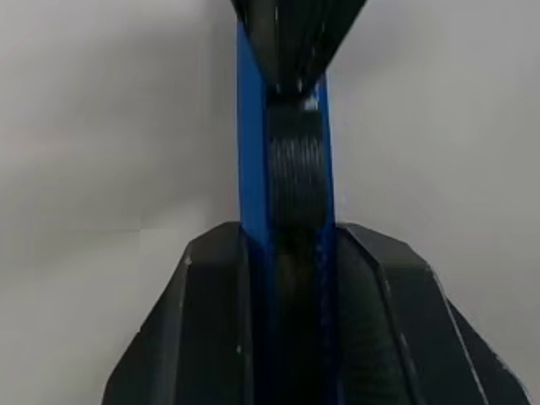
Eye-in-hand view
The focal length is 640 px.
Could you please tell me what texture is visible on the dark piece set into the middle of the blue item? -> It has a series of fine parallel ridges.
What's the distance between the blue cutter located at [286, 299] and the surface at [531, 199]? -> About 7.0 centimetres
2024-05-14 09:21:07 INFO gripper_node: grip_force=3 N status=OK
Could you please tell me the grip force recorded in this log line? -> The recorded grip force is 3 N.
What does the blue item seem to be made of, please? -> Probably plastic
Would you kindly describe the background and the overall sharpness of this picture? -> The background is a plain, pale grey surface with some soft shadows and almost nothing on it. The picture as a whole looks rather soft and slightly blurry.
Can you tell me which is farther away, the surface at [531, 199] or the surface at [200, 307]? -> The surface at [531, 199]
